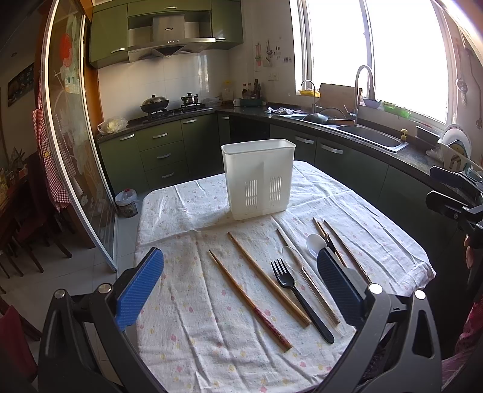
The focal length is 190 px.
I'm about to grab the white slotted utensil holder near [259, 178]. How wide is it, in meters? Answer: 0.140 meters
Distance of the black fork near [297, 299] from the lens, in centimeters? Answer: 24.4 centimeters
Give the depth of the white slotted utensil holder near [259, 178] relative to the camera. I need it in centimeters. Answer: 36.8 centimeters
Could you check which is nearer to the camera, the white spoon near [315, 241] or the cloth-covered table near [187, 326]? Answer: The cloth-covered table
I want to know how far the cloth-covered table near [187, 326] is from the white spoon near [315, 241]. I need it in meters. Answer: 0.268 meters
